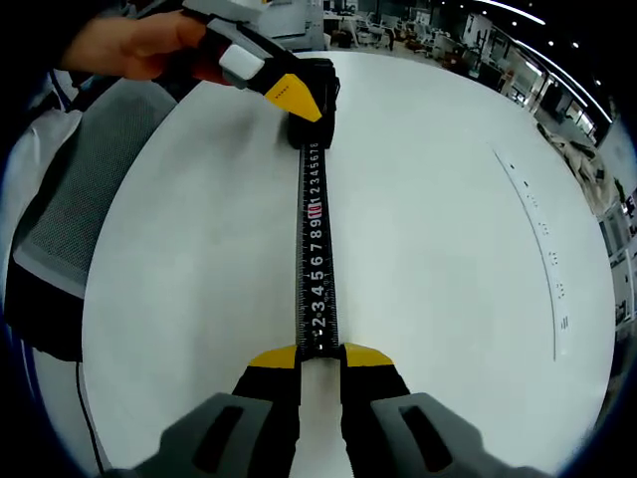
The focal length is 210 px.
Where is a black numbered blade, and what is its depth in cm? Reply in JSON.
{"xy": [317, 326], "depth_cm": 11.7}
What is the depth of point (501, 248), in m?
0.15
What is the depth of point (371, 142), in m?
0.20
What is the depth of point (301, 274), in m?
0.13
